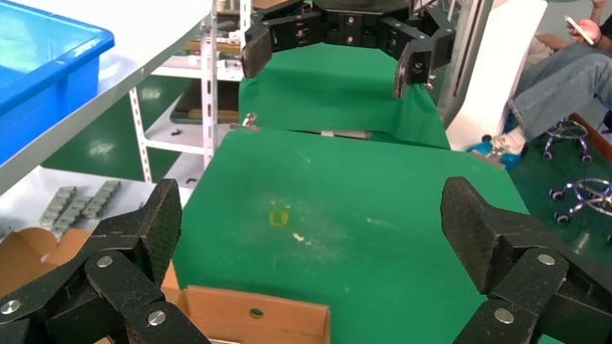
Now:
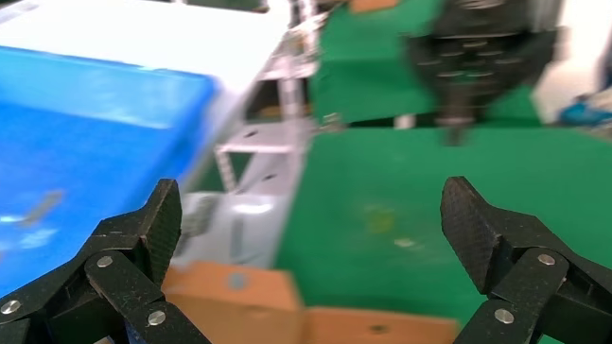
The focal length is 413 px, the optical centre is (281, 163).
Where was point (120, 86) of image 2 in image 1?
[9, 27]
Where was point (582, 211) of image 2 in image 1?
hidden
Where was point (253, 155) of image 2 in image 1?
[178, 155]
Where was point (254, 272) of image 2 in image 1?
hidden
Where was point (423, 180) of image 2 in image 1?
[326, 182]
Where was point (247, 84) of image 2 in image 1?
[155, 54]
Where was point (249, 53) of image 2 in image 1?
[164, 29]
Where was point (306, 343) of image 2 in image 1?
hidden
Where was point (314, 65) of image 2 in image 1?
[245, 69]
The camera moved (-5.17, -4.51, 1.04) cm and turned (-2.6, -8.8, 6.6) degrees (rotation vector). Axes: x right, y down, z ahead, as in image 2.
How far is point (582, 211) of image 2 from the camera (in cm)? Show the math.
Same point in image 1: hidden, so can't triangulate
Estimated depth ≈ 63.1 cm
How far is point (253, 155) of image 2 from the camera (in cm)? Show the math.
Same point in image 1: (178, 155)
Lens distortion: small
Corrected for the turn = (178, 155) rotated by (2.6, 8.8, -6.6) degrees = (242, 145)
Shift in x = 242 - 253 = -11 px
Pixels from centre = 242 - 281 = -39 px
Depth = (focal length * move right - pixels from centre * move ahead) / shift = (413 * (-5.17) - (-39) * 1.04) / (-11) = (-2135.21 - (-40.56)) / (-11) = -2094.65 / (-11) = 190.4 cm
